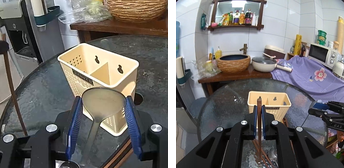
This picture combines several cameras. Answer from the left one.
- Hey, which is nearer the camera, the larger grey metal spoon @ (103, 103) or the cream plastic utensil holder @ (103, 72)?
1: the larger grey metal spoon
2: the cream plastic utensil holder
- 1
- Hey, which is nearer the camera, pixel (103, 144) or pixel (71, 15)?
1: pixel (71, 15)
2: pixel (103, 144)
- 2
- Hey, which is nearer the camera, pixel (142, 71) or pixel (97, 148)?
1: pixel (97, 148)
2: pixel (142, 71)
- 1
- Hey, which is nearer the camera, pixel (120, 135) or pixel (158, 35)?
1: pixel (158, 35)
2: pixel (120, 135)
- 2
